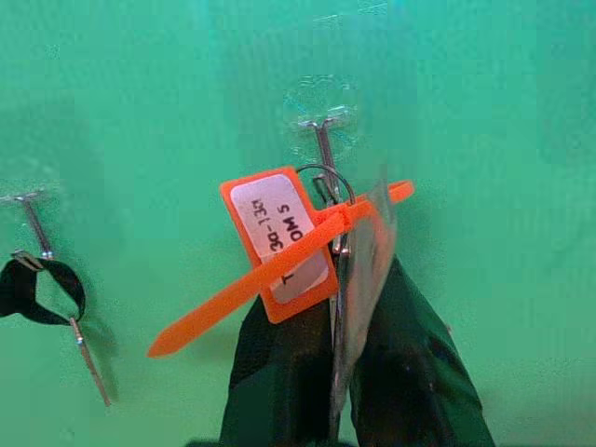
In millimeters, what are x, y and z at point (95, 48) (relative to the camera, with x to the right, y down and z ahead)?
(-66, -56, 122)

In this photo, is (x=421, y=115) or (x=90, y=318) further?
(x=90, y=318)

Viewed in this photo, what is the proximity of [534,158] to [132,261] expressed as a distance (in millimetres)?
147

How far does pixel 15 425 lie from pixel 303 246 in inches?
7.27

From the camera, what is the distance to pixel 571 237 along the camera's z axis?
0.13 metres

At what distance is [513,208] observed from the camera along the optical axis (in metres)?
0.13

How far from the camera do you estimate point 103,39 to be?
0.12 meters

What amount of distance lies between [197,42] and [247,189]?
0.06 metres

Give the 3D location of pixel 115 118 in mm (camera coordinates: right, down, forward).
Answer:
(-62, -36, 129)

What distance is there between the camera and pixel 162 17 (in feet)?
0.39

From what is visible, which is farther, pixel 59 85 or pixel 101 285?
pixel 101 285

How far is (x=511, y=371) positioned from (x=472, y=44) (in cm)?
12.4

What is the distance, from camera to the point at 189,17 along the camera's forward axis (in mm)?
118

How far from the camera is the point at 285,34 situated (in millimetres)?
118

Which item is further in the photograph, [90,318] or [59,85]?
[90,318]

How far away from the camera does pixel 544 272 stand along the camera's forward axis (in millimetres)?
138

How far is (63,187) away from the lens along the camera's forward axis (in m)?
0.14

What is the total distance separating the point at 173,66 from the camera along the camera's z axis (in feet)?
0.40

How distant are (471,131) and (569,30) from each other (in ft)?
0.12

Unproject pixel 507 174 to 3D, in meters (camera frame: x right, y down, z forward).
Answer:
(0.070, -0.017, 0.127)

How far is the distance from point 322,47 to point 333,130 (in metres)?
0.03
